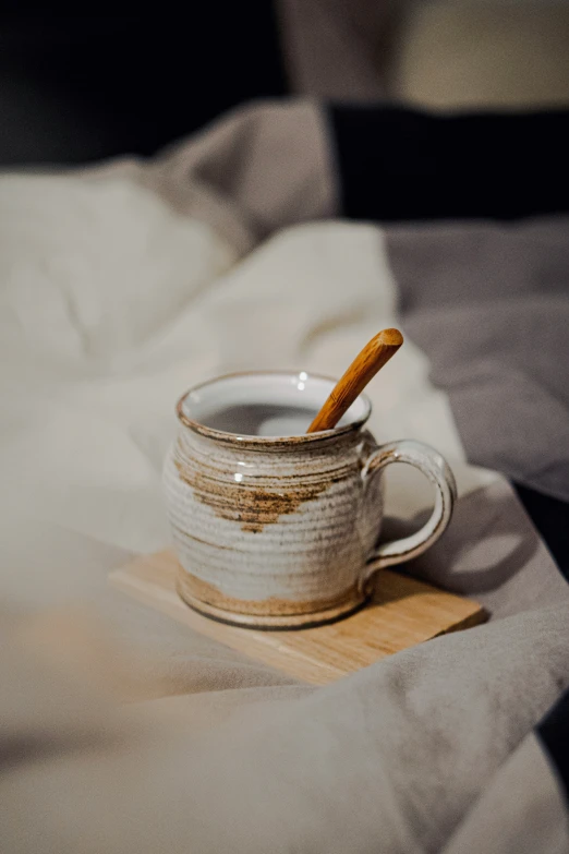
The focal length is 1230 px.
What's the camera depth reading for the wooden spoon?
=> 20.9 inches.
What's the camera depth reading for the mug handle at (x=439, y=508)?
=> 21.2 inches.
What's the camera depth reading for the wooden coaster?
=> 21.0 inches.
